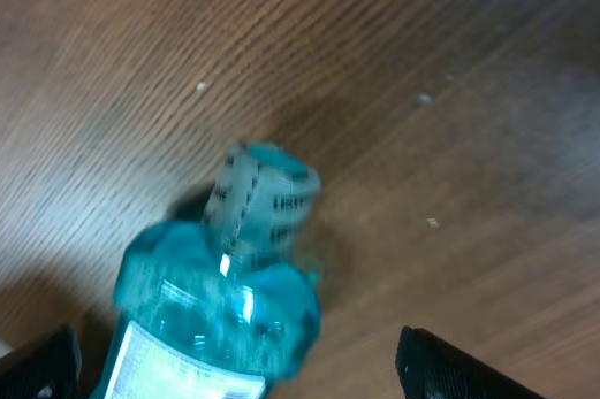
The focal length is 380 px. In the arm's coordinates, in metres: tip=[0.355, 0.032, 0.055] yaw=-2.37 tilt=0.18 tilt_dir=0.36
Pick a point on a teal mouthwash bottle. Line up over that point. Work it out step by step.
Teal mouthwash bottle: at (215, 312)
Going straight down, the gripper lands at: (262, 280)
Error right in the image: about -0.015 m
Error up in the image: about -0.012 m
Image right, in the arm's axes = (cos(yaw), sin(yaw)) = (cos(-2.37), sin(-2.37)) = (-0.717, -0.697)
Image up, in the arm's axes = (-sin(yaw), cos(yaw)) = (0.697, -0.717)
Move = error right * image right + error up * image up = -0.015 * (-0.717, -0.697) + (-0.012) * (0.697, -0.717) = (0.002, 0.019) m
Target = tip + move = (0.355, 0.032) + (0.002, 0.019) = (0.357, 0.051) m
Length of the move = sqrt(0.002^2 + 0.019^2) = 0.019 m
Lined up before moving (within 0.02 m)? 0.019 < 0.02, so yes
